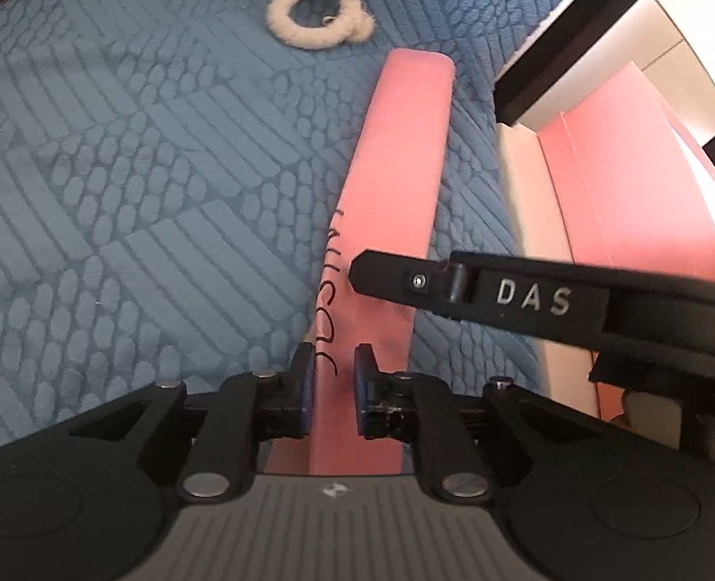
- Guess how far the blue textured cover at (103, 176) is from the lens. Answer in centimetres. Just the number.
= 17.1
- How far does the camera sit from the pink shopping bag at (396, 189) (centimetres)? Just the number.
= 20.0
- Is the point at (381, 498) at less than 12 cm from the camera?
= yes
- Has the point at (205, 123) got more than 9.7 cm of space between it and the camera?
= yes
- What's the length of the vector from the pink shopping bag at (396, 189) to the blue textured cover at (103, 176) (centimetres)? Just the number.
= 13.8
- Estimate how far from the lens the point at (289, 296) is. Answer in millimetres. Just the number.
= 205
